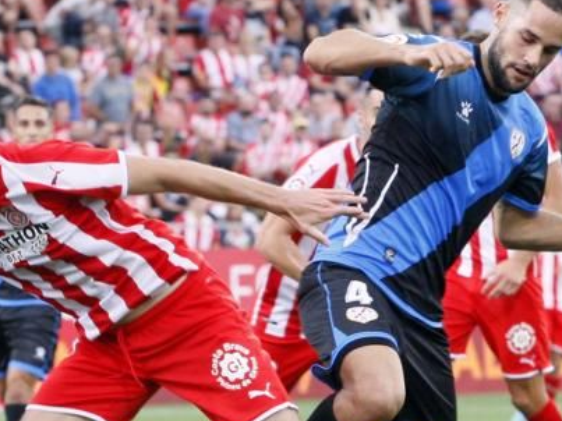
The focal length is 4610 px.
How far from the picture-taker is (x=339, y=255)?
16.3 meters

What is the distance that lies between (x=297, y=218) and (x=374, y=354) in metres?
1.57

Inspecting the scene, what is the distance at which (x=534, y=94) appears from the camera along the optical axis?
6293cm

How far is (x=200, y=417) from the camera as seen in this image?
4819 cm

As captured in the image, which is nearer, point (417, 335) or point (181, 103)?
point (417, 335)

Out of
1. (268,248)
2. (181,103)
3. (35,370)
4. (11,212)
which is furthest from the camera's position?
(181,103)

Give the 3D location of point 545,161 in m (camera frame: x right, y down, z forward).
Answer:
(0.97, -0.18, 16.90)

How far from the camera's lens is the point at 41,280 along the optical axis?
15.3 meters

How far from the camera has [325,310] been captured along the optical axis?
1603 centimetres

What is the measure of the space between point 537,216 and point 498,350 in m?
8.34

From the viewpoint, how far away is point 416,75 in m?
16.0

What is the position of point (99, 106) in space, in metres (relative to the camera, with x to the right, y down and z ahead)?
(-2.22, -1.27, 56.43)

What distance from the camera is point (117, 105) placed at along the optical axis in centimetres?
5641

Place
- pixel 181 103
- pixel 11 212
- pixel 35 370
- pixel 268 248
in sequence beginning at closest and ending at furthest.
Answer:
pixel 11 212, pixel 268 248, pixel 35 370, pixel 181 103

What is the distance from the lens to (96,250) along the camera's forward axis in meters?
15.1

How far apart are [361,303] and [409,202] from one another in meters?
0.48

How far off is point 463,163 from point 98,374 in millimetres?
1650

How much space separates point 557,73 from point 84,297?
4901cm

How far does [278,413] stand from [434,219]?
1.54m

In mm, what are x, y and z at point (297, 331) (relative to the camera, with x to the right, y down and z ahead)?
(81, 584, 22339)

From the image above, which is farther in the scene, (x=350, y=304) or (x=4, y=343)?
(x=4, y=343)

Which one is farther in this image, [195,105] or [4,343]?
[195,105]

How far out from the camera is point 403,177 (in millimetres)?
16297
